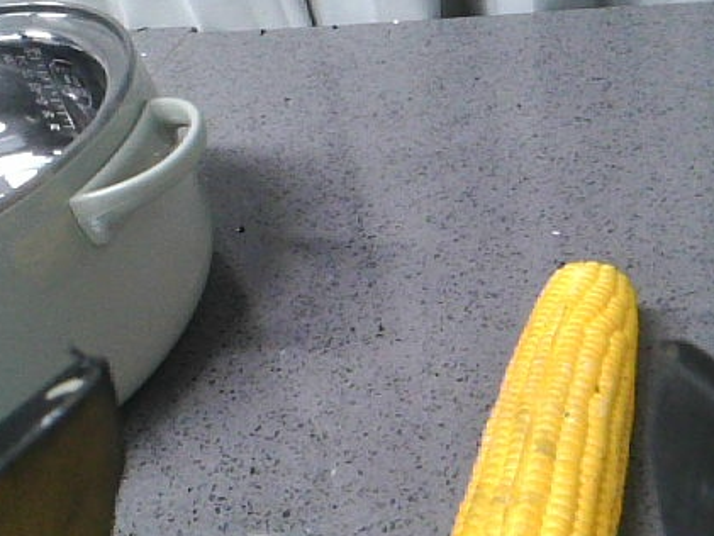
> How big is the sideways gap from the hand to the short bright yellow corn cob at (540,513), and which way?
right: 2.1 inches
> Project the fingertip-to-short bright yellow corn cob at (540,513) vector onto the approach axis: how long is it?
~4.4 inches
> How far is the short bright yellow corn cob at (540,513) displaced vertically from the end effector's aim, in the end effector frame?
down: 4.7 inches
